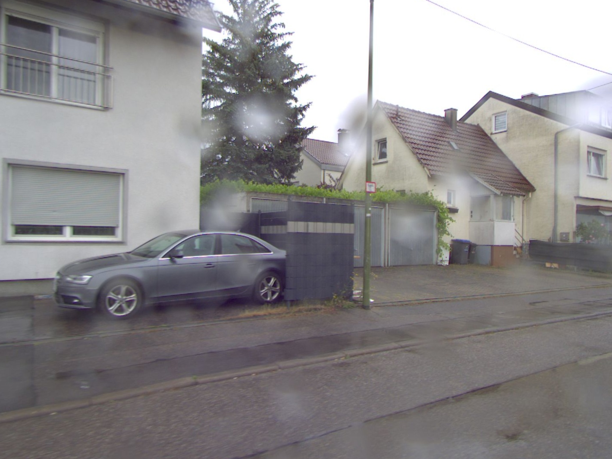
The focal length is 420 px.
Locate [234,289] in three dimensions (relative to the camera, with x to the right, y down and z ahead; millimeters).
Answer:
(-1361, 1092, 7971)

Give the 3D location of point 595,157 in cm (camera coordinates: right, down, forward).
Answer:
(1487, -354, 2264)

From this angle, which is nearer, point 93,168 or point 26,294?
point 26,294

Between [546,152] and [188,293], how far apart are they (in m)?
21.0

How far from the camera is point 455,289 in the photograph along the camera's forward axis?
11.1 m

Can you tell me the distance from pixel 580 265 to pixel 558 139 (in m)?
5.99

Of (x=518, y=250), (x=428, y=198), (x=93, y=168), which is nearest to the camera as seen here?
(x=93, y=168)

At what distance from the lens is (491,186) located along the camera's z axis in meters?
19.0

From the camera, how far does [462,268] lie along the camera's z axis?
1548 centimetres

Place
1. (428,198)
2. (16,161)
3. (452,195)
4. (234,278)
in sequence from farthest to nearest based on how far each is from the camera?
(452,195) > (428,198) > (16,161) > (234,278)

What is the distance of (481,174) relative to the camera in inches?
784

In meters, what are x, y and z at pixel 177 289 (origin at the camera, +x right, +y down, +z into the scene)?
(-2.21, 0.98, 7.16)

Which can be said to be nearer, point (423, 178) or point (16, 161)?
point (16, 161)

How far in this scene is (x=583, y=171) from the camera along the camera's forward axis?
21.6 m

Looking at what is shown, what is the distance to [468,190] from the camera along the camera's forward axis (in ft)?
66.3

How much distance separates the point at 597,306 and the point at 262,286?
7.52m

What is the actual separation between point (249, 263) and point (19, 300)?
4687mm

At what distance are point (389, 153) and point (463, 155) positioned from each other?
3.74 metres

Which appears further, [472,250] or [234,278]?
[472,250]

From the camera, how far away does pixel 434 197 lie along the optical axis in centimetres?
1827

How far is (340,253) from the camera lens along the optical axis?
8517 mm

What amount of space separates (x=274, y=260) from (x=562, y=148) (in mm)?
19100

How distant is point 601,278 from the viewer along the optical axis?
15465 millimetres
